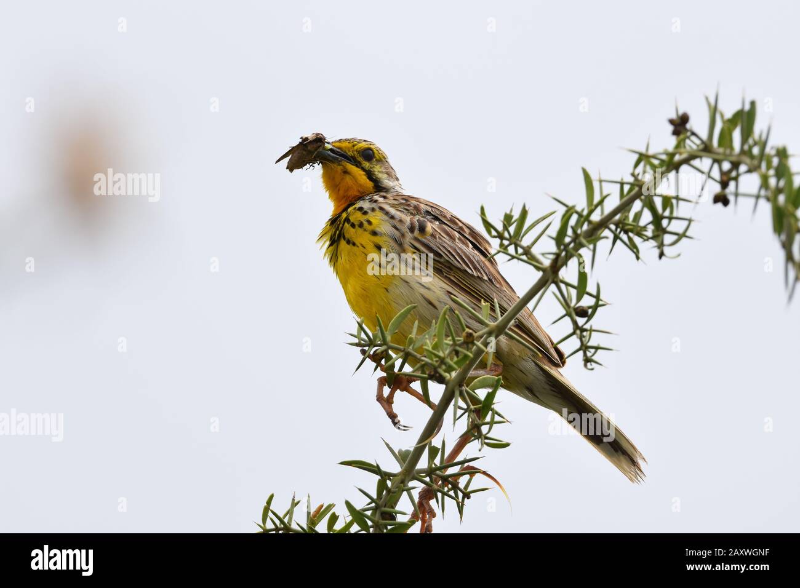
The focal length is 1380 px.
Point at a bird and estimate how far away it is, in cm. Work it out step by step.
Pixel: (452, 274)
Endpoints: (295, 146), (640, 475)
Apparent size = √((640 − 295)² + (475 − 146)²) = 477 px
True size ≈ 19.0 cm
Depth = focal length × true size / apparent size = 1380 × 19.0 / 477 = 55.0 cm
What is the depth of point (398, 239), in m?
0.548
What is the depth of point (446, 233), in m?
0.564
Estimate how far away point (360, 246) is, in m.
0.540
